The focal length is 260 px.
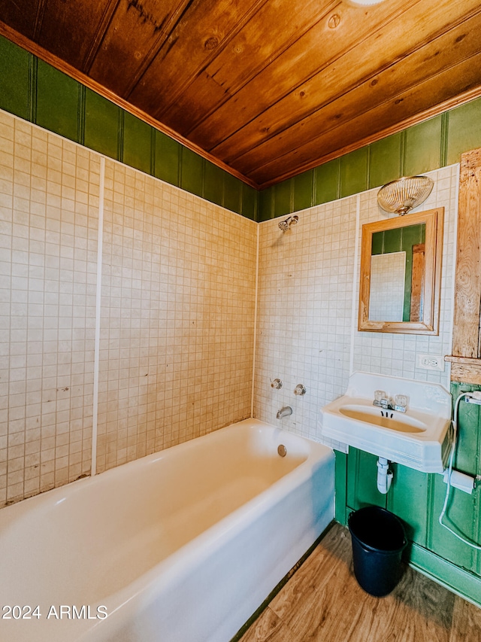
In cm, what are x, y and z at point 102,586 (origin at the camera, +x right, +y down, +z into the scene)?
(-62, 118, 116)

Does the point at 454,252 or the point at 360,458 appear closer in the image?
the point at 454,252

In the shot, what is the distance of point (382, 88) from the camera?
130cm

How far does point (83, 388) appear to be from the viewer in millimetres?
1350

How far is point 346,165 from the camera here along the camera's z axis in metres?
1.75

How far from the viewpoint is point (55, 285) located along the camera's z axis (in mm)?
1244

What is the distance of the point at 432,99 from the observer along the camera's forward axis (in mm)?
1349

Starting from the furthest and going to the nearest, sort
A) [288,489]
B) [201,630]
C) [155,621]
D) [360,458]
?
[360,458]
[288,489]
[201,630]
[155,621]

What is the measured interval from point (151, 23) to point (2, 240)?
1.08 meters

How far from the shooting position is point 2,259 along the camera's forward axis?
111cm

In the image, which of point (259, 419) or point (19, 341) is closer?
point (19, 341)

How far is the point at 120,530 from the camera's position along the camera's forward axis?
1.37m

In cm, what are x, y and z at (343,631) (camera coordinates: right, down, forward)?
(45, 136, 114)

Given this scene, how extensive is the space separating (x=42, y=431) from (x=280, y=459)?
1528 millimetres

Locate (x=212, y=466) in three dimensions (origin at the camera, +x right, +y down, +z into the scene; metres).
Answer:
(-0.20, 1.04, 1.85)

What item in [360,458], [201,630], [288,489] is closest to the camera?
[201,630]

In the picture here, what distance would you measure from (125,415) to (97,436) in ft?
0.55

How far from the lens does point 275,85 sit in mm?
1300

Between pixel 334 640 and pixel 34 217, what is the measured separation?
2.27 meters

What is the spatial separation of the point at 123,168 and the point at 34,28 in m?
0.56

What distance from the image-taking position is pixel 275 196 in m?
2.16

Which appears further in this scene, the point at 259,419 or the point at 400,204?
the point at 259,419

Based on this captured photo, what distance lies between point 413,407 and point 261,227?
1.72 meters
